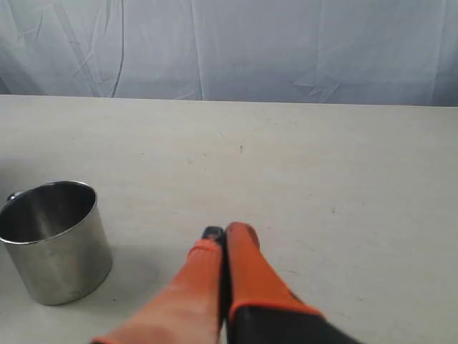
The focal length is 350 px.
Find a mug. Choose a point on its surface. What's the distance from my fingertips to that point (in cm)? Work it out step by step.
Where the fingertips would meet: at (226, 250), depth ≈ 12.0 cm
Mug: at (54, 240), depth ≈ 27.8 cm
Ahead = object depth - fingertip depth = 27.8 - 12.0 = 15.8 cm
Right of the fingertips ≈ -13.5 cm
Down from the fingertips ≈ 3.3 cm
Total distance = √(ahead² + right² + down²) = √(15.8² + (-13.5)² + 3.3²) = 21.0 cm
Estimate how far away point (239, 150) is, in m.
0.529
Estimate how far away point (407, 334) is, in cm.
27.9
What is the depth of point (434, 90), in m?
0.673
